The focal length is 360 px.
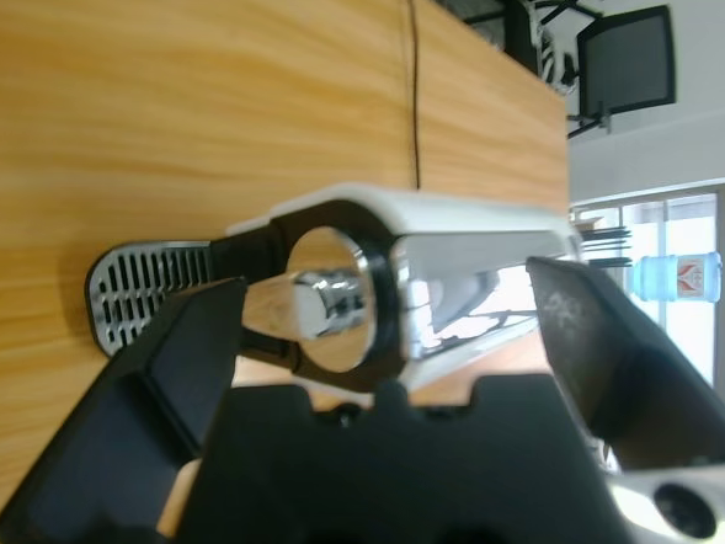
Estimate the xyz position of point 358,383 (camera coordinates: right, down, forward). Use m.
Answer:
(-0.002, 0.051, 0.163)

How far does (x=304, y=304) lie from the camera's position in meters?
0.143

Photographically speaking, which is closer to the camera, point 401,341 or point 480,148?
point 401,341

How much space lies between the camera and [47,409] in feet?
0.731

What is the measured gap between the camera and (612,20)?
1.256 metres

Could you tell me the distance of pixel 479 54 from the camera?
0.611 meters

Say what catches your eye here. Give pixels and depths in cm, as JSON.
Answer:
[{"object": "grille", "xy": [140, 292], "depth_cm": 24.2}]

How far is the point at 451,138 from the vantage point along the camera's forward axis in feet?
1.795

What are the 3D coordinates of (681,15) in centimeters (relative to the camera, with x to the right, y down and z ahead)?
(153.5, -124.0, 173.3)

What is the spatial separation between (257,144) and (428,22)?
342 mm

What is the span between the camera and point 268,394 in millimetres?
55

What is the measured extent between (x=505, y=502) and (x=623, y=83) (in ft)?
5.535

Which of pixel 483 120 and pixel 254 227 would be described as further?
pixel 483 120

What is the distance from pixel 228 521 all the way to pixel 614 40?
1717 millimetres

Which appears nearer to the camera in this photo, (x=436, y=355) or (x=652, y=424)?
(x=652, y=424)

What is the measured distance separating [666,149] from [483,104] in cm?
194.1

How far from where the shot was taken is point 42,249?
0.750ft

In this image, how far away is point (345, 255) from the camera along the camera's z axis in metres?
0.149
